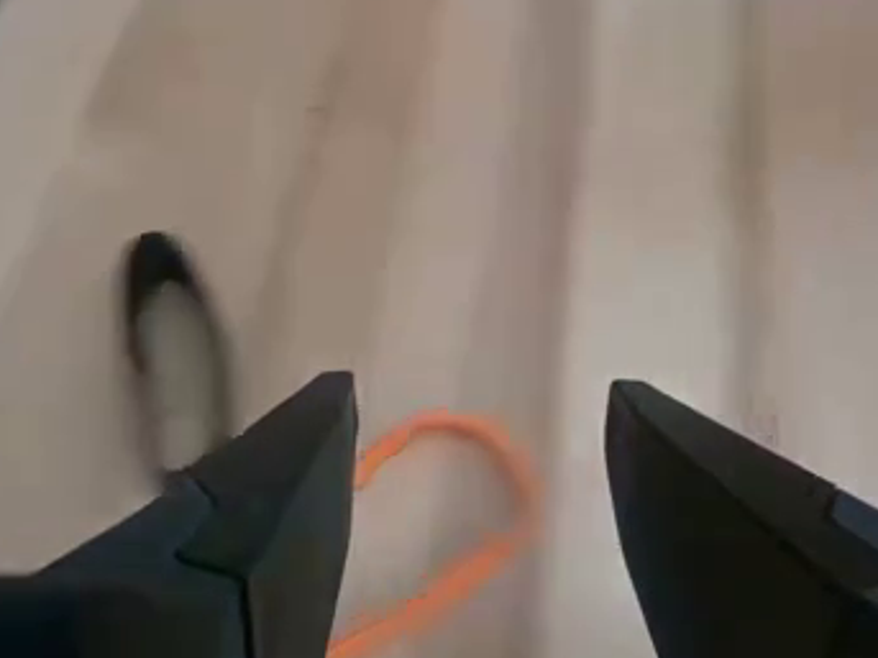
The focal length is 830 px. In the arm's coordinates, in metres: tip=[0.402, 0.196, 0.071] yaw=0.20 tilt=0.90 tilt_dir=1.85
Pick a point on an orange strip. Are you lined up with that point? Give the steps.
Orange strip: pixel (410, 618)
Going straight down, the gripper lands at: (495, 539)
Gap right in the image ≈ -0.018 m
Gap up in the image ≈ -0.015 m
Image right, in the arm's axes = (cos(yaw), sin(yaw)) = (cos(0.20), sin(0.20)) = (0.980, 0.199)
Image up, in the arm's axes = (-sin(yaw), cos(yaw)) = (-0.199, 0.980)
Move = gap right · image right + gap up · image up = -0.018 · (0.980, 0.199) + (-0.015) · (-0.199, 0.980) = (-0.015, -0.018) m
Goal = tip + move = (0.402, 0.196) + (-0.015, -0.018) = (0.387, 0.178) m
Distance to move = √((-0.015)² + (-0.018)²) = 0.023 m
Lined up (within 0.02 m)? 0.023 ≥ 0.02, so no
